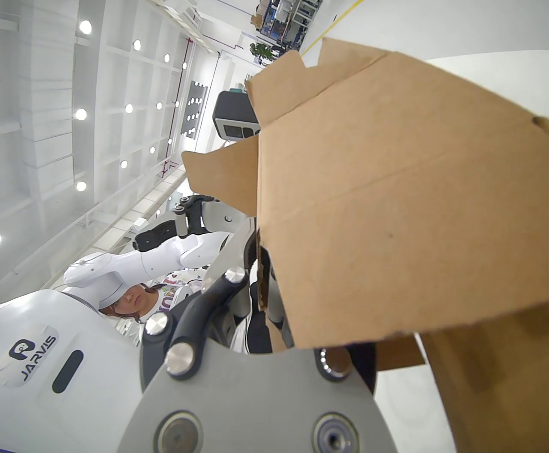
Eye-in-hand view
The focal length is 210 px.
camera depth of the point at x=107, y=102	406 cm
camera depth of the point at x=92, y=337	35 cm
camera depth of the point at x=73, y=312	36 cm
